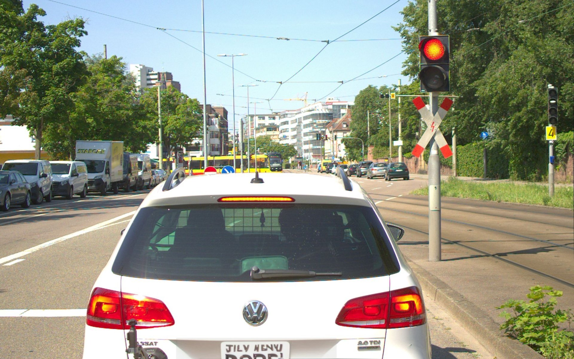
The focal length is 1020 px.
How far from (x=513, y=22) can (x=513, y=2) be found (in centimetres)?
205

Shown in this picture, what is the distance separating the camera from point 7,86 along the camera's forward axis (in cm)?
4705

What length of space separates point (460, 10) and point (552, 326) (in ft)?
165

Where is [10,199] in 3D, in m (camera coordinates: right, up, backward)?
(-9.92, -0.84, -36.97)

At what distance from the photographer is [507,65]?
5503 cm

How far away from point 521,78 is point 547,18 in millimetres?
3395

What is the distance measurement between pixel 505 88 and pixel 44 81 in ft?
79.3

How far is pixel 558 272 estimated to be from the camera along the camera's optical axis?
40.8 ft

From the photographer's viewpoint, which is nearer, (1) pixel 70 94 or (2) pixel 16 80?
(2) pixel 16 80

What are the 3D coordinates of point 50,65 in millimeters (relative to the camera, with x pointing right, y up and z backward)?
(-12596, 5893, -55092)

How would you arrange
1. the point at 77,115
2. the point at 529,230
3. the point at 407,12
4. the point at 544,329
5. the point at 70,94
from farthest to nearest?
the point at 77,115
the point at 407,12
the point at 70,94
the point at 529,230
the point at 544,329

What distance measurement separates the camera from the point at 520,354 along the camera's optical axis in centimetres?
754

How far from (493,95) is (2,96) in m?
25.8

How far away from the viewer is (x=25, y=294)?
1186 cm

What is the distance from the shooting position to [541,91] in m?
51.5

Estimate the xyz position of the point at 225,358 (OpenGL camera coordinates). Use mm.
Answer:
(-261, -794, -4481)

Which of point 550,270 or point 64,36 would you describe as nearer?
point 550,270

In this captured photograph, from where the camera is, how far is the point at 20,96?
1818 inches

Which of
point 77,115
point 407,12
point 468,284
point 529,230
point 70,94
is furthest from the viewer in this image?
point 77,115

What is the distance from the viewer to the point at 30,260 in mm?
16167

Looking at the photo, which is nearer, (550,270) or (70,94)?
(550,270)

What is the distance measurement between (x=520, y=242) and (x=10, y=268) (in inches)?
322

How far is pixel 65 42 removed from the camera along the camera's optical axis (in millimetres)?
55292
